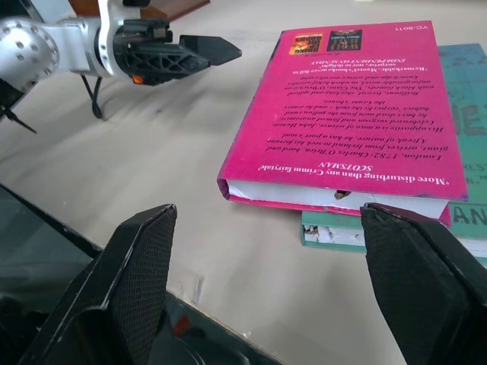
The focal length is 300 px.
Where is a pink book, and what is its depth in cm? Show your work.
Pixel: (347, 127)
Opposite edges: (239, 131), (451, 118)
Size in the image = √((451 - 239)² + (131 - 118)²) = 212 px
Actual size ≈ 15.8 cm
Distance from the camera = focal length · actual size / size in the image = 300 · 15.8 / 212 = 22.4 cm
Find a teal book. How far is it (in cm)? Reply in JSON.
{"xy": [464, 61], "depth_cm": 29.6}
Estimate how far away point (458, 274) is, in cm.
6.1
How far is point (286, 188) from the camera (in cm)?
21.1
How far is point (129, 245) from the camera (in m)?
0.070
